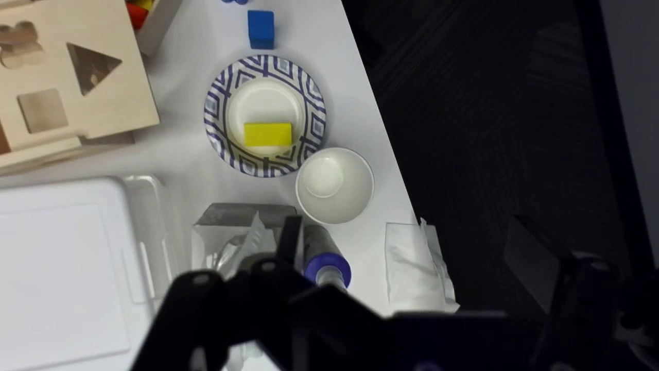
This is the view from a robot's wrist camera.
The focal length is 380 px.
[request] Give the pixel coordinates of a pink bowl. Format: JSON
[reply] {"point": null}
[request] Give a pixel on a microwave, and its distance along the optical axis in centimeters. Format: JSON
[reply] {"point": null, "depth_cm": null}
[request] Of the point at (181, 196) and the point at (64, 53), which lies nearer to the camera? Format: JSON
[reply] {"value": "point at (64, 53)"}
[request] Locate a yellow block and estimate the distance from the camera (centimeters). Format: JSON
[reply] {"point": [267, 134], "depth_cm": 48.6}
